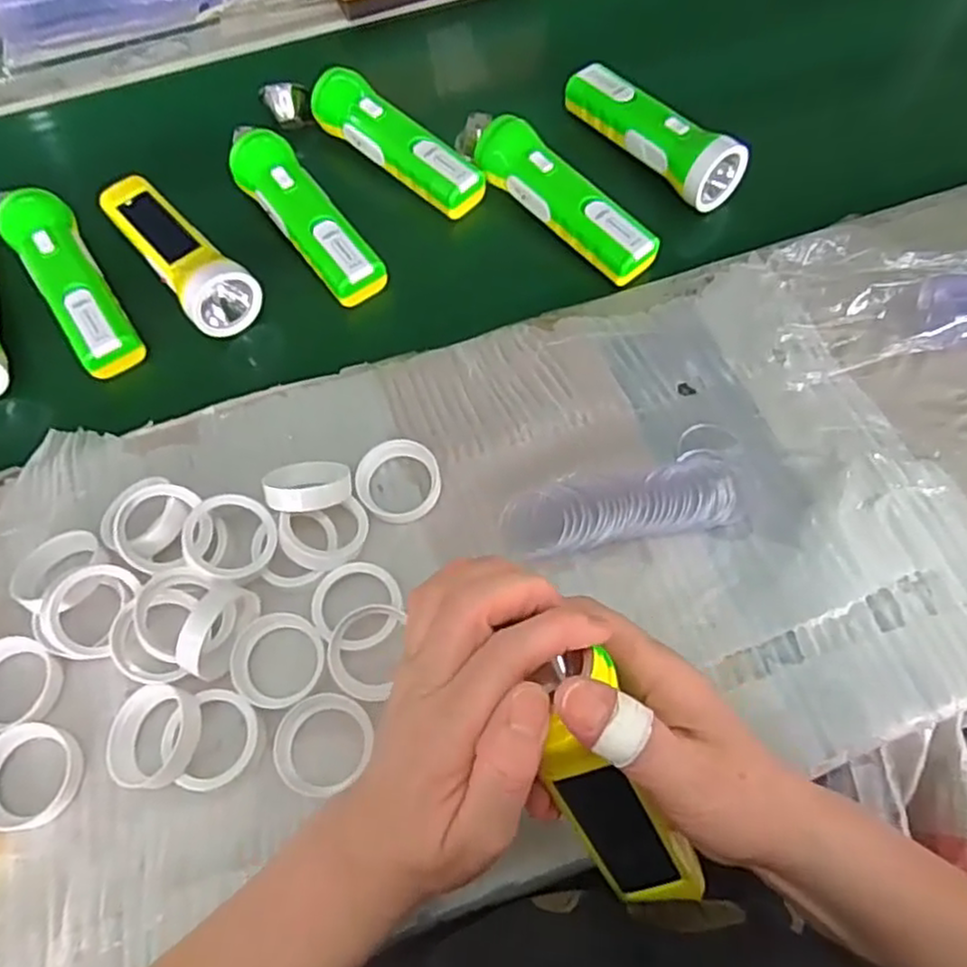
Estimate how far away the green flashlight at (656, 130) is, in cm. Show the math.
Edge pixels: (568, 78), (735, 188)
Physical size ≈ 15.6 cm
Size in pixels = √((735 - 568)² + (188 - 78)²) = 200 px
Focal length ≈ 710 px
Distance from the camera = focal length × physical size / size in pixels = 710 × 15.6 / 200 = 55.4 cm
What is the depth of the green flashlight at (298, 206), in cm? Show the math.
Edge pixels: (236, 130), (370, 299)
Physical size ≈ 16.7 cm
Size in pixels = √((370 - 236)² + (299 - 130)²) = 216 px
Distance from the camera = focal length × physical size / size in pixels = 710 × 16.7 / 216 = 54.9 cm
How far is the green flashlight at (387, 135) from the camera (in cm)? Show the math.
Edge pixels: (316, 82), (475, 207)
Physical size ≈ 16.2 cm
Size in pixels = √((475 - 316)² + (207 - 82)²) = 202 px
Distance from the camera = focal length × physical size / size in pixels = 710 × 16.2 / 202 = 56.9 cm
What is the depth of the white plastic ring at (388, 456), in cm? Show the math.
Edge pixels: (354, 483), (442, 483)
Physical size ≈ 5.7 cm
Size in pixels = 442 - 354 = 88 px
Distance from the camera = focal length × physical size / size in pixels = 710 × 5.7 / 88 = 46.0 cm
